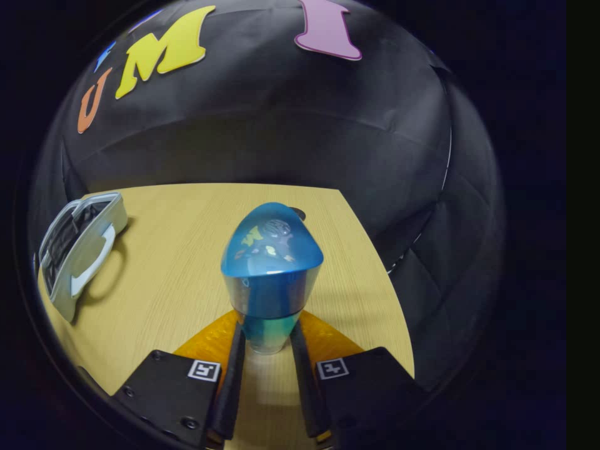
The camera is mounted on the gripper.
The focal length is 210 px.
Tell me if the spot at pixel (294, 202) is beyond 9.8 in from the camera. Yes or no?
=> Yes.
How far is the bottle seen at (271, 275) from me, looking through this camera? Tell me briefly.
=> Somewhere near 2.5 in.
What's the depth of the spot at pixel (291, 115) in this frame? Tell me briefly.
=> Roughly 13.6 in from the viewpoint.
